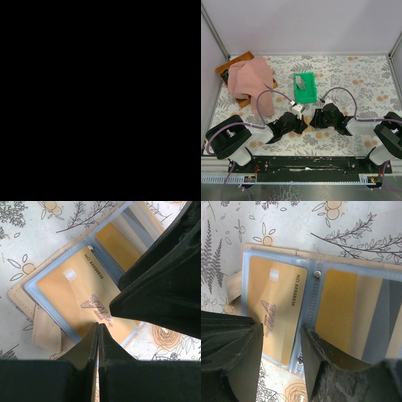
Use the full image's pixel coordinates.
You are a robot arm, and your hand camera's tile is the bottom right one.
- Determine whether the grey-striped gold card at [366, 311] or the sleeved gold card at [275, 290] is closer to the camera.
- The grey-striped gold card.
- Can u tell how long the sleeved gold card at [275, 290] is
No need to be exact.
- Approx. 3 in.
